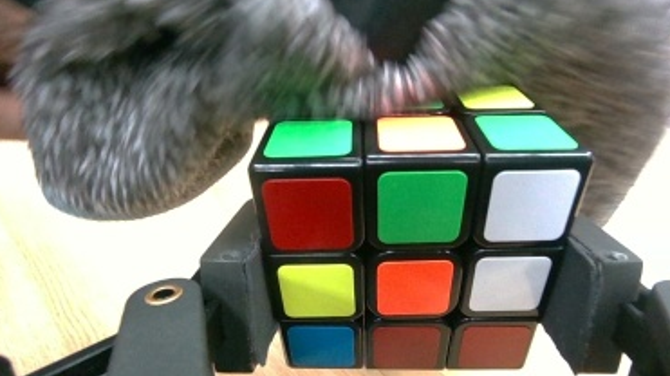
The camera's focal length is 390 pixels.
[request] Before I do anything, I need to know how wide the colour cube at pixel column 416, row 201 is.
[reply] 5.8 centimeters
